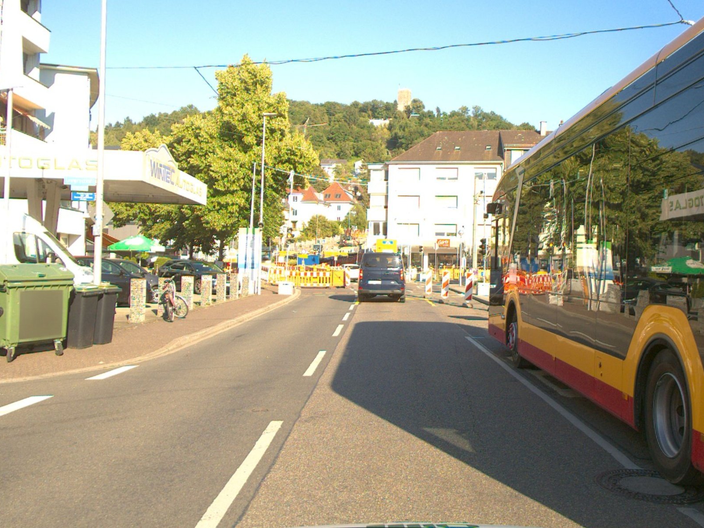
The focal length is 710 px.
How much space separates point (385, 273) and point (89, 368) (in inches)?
697

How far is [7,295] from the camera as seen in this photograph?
11277 mm

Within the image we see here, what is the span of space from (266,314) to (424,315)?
497 cm

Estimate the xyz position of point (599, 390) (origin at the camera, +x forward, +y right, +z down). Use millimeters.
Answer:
(6766, 2385, 1159)

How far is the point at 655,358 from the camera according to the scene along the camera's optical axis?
221 inches

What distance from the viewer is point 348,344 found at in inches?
545

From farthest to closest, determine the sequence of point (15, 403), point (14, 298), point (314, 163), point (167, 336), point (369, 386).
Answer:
point (314, 163) > point (167, 336) > point (14, 298) > point (369, 386) > point (15, 403)

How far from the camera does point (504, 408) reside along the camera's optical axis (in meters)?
7.56

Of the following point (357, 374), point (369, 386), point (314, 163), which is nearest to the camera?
point (369, 386)

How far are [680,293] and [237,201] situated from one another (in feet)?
132

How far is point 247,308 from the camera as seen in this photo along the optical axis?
24.0 m

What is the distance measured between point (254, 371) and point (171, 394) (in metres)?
2.10

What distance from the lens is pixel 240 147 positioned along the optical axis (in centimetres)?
4554

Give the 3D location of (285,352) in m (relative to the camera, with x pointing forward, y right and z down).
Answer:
(12.60, -1.16, 1.49)

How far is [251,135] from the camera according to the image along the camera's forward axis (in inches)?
1769

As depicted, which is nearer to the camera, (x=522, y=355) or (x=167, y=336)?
(x=522, y=355)

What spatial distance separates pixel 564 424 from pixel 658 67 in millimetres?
3278

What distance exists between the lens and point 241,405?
7.75 metres

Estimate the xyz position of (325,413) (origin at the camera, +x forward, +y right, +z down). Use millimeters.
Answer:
(7462, -279, 1488)

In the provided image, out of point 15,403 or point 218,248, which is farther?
point 218,248

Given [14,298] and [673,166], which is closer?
[673,166]

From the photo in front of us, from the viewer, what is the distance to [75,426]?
6751 mm

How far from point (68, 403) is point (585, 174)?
614 cm
